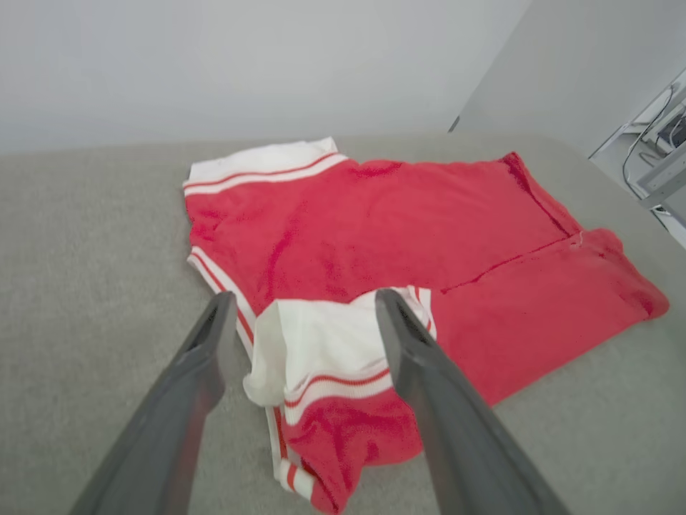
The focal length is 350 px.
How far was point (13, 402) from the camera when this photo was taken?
168 millimetres

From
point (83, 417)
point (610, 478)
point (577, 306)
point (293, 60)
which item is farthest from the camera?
point (293, 60)

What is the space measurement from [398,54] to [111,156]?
1.501 feet

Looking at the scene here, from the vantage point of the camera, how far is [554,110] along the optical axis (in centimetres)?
98.8

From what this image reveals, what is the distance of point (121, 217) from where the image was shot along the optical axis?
0.255 m

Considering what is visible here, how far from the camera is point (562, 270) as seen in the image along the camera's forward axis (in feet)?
1.199

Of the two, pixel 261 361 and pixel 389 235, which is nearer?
pixel 261 361

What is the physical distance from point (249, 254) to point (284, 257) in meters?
0.028

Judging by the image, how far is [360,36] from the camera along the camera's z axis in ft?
1.621

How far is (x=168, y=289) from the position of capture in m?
0.230

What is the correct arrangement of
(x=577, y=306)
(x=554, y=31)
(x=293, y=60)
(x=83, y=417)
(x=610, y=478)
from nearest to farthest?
1. (x=83, y=417)
2. (x=610, y=478)
3. (x=577, y=306)
4. (x=293, y=60)
5. (x=554, y=31)

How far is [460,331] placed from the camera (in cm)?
27.6

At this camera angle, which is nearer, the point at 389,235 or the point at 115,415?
the point at 115,415

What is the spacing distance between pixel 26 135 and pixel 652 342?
70.5 centimetres

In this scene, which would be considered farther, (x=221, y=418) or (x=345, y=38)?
(x=345, y=38)

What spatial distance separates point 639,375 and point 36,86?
659 millimetres

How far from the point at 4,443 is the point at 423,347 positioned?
0.216 m

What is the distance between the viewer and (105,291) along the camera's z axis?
0.216 metres

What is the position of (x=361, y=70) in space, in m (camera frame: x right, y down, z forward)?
(0.028, -0.292, 0.541)

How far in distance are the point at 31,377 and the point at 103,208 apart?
13.2 centimetres

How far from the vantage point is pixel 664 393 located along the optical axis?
0.334 m

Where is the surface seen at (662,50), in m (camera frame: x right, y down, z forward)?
(0.894, -0.579, 1.000)

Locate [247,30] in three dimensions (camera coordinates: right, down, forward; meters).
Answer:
(-0.115, -0.277, 0.406)
